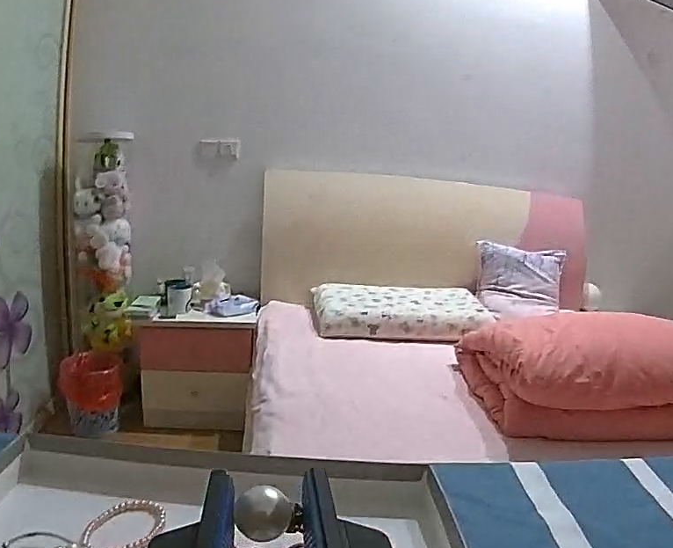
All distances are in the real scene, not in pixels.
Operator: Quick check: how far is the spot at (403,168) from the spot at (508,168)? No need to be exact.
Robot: 50 cm.
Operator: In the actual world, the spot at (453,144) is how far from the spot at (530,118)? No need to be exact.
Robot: 42 cm.
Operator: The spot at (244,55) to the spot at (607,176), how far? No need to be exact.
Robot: 179 cm.
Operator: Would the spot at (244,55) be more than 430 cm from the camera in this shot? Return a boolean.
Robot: False
